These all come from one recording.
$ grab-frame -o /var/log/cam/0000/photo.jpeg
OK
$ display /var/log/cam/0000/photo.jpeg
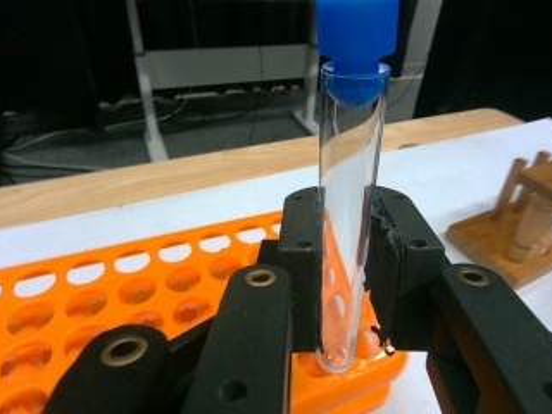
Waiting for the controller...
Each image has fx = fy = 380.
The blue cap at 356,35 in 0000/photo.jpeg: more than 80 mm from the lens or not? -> no
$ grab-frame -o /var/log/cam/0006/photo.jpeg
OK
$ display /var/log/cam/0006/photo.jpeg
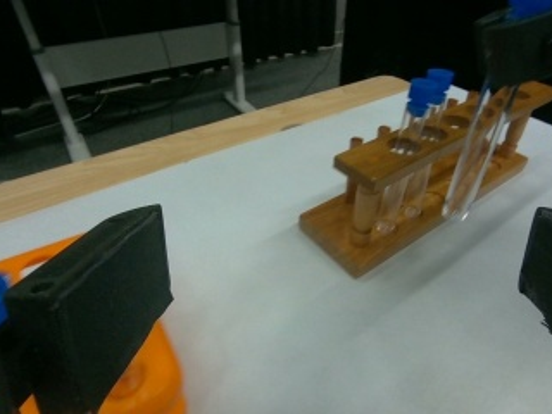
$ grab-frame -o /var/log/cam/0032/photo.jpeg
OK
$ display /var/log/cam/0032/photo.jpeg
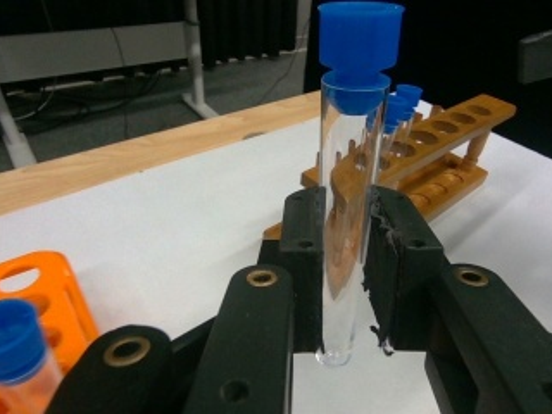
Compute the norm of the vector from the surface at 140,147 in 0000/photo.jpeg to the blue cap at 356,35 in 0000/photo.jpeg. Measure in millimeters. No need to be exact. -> 1781
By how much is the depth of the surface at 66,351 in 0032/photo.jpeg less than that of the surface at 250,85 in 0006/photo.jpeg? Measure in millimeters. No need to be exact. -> 1958
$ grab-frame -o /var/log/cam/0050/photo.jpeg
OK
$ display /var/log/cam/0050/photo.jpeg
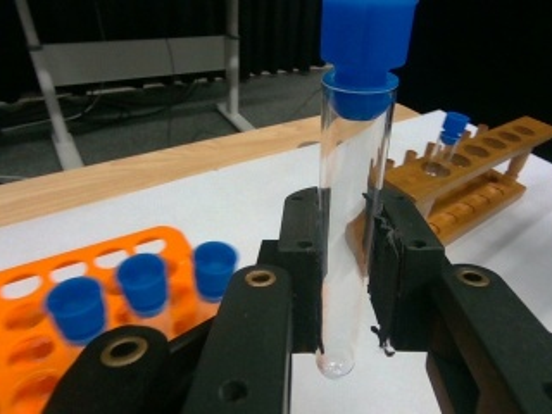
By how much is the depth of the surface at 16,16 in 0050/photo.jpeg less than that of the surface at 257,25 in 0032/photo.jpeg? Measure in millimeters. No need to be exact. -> 610
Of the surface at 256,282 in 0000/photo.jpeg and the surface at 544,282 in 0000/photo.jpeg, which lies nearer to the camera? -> surface at 256,282 in 0000/photo.jpeg
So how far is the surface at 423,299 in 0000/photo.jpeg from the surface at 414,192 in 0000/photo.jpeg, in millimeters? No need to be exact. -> 306
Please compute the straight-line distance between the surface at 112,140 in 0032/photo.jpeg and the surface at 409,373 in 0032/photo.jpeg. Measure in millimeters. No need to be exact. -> 1631
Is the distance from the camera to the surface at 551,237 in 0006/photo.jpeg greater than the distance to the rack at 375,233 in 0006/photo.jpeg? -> no
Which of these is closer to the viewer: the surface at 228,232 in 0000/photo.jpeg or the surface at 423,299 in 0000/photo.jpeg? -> surface at 423,299 in 0000/photo.jpeg
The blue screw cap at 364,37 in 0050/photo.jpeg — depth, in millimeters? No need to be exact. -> 51
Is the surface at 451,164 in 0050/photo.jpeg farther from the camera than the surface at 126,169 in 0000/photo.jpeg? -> no
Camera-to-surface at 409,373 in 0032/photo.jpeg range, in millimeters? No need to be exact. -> 215
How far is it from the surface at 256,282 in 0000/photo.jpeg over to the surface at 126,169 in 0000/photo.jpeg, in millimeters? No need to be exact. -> 375
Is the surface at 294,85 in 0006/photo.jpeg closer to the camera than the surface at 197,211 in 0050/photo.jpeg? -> no
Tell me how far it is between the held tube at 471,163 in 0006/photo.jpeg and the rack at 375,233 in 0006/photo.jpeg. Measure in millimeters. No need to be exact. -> 114
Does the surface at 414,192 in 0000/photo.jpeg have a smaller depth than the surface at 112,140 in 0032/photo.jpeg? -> yes
